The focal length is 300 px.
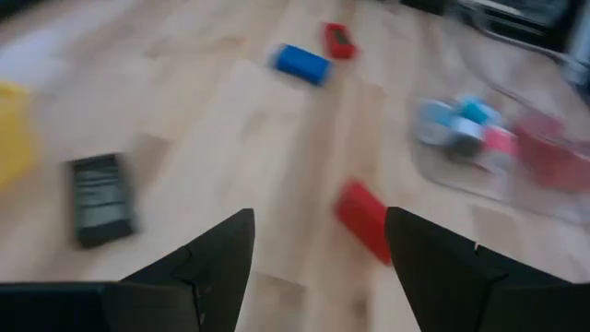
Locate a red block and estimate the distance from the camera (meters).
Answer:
(363, 219), 0.215 meters

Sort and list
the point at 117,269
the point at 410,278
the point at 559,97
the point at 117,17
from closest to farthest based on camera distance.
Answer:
the point at 410,278 → the point at 117,269 → the point at 117,17 → the point at 559,97

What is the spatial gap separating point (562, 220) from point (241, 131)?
1.062 ft

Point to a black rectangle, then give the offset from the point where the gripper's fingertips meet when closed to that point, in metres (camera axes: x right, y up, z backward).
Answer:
[100,195], offset (-0.141, 0.001, -0.087)

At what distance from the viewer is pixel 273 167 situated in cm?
25.9

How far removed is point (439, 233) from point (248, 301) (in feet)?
0.467

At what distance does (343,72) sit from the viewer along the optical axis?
1.240ft

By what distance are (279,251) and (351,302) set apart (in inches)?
2.33

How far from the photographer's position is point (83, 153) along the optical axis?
0.229 m

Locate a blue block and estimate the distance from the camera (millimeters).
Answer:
[301,63], 342 millimeters

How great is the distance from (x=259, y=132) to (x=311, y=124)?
5.6cm

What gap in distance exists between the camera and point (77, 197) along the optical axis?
19.2 cm

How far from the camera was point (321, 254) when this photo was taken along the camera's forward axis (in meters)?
0.216

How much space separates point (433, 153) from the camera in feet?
1.029

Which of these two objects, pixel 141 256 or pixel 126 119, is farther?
pixel 126 119

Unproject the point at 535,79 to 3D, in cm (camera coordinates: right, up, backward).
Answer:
(39.0, 14.5, -48.3)

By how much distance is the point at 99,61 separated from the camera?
300mm

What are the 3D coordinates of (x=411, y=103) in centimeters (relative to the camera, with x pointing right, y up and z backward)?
(14.0, 7.9, -36.4)

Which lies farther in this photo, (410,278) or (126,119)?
(126,119)

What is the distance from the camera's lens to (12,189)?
0.656 ft
